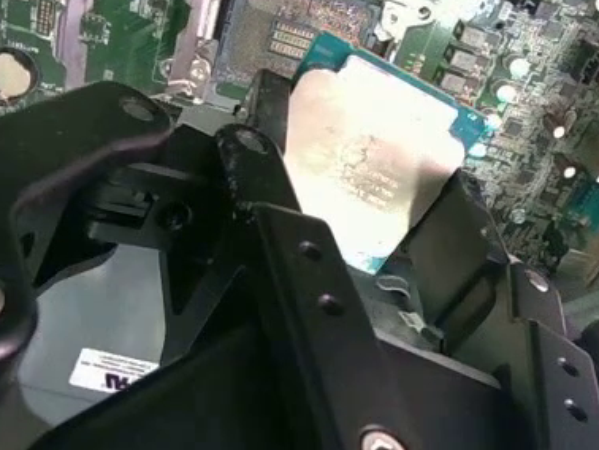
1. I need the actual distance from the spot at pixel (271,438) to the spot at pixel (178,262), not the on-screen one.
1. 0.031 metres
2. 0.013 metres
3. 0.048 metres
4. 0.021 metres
3
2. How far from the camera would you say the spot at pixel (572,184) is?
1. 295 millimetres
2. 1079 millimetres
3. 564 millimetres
1
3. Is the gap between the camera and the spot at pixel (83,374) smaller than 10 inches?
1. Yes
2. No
1
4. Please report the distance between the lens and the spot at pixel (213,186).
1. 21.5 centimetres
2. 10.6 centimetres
2
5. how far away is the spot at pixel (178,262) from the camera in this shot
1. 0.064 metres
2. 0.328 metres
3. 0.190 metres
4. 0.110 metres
4
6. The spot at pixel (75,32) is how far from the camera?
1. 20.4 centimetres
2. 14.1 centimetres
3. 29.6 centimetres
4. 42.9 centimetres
1
